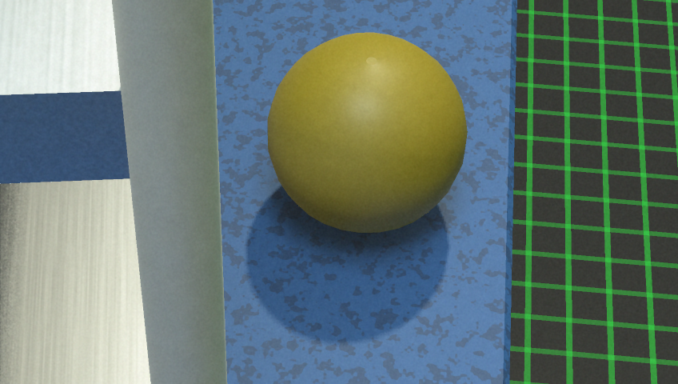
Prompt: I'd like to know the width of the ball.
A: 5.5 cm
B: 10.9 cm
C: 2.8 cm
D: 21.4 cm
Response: A

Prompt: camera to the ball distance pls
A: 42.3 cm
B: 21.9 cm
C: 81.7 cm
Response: A

